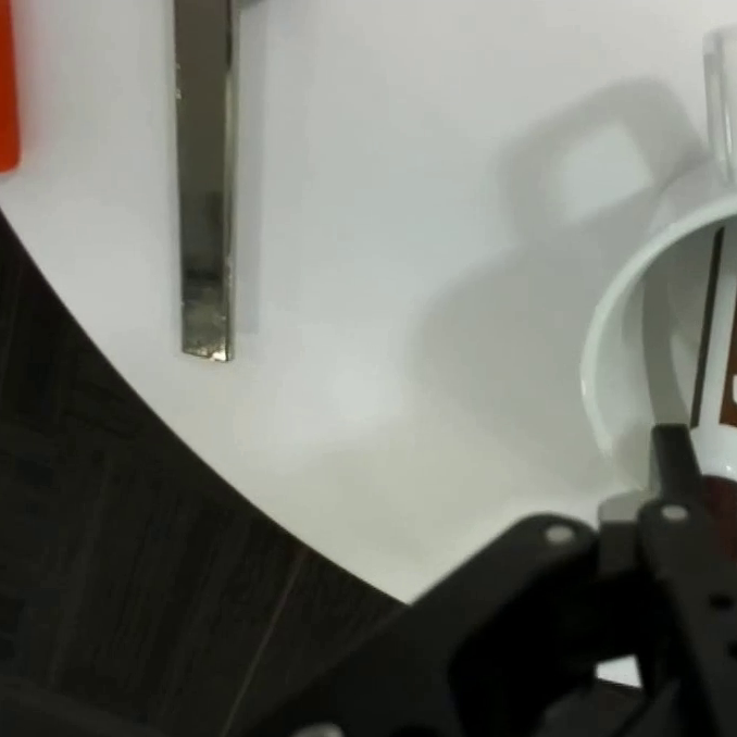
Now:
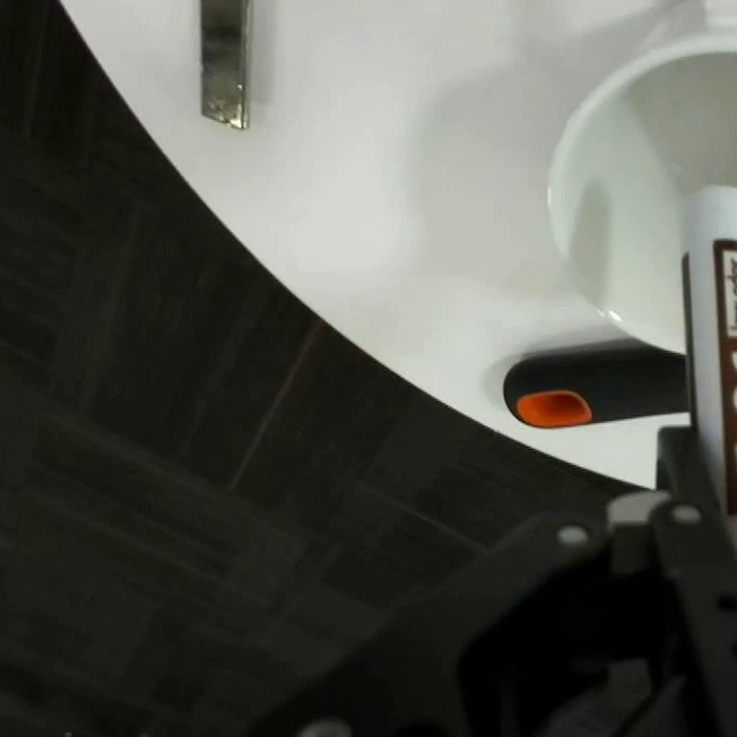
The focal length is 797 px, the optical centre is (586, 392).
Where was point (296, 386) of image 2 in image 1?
[282, 622]
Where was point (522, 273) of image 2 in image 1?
[538, 473]
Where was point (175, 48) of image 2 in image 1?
[153, 290]
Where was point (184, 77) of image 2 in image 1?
[163, 321]
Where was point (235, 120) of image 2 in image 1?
[218, 353]
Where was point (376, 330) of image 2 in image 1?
[381, 558]
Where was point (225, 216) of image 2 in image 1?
[209, 456]
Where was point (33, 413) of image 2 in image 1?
out of view
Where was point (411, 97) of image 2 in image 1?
[405, 307]
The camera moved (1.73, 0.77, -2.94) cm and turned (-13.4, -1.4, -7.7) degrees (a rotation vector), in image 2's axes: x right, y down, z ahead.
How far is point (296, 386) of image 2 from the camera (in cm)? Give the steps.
Same point in image 1: (282, 622)
Lens distortion: small
Without the rotation = (282, 622) rotated by (13.4, 1.4, 7.7) degrees = (299, 390)
Parallax in y = 390 - 386 = 4 px, too small to triangulate
Depth by eye ~ 155.4 cm
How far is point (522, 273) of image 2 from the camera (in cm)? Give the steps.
Same point in image 1: (538, 473)
Lens distortion: small
Without the rotation = (538, 473) rotated by (13.4, 1.4, 7.7) degrees = (560, 280)
Parallax in x = 560 - 522 = 38 px
Pixels from centre = 560 - 586 = -26 px
Depth = (focal length * move right - pixels from centre * move ahead) / parallax = (797 * 1.73 - (-26) * (-2.94)) / 38 = (1378.81 - 76.44) / 38 = 1302.37 / 38 = 34.3 cm
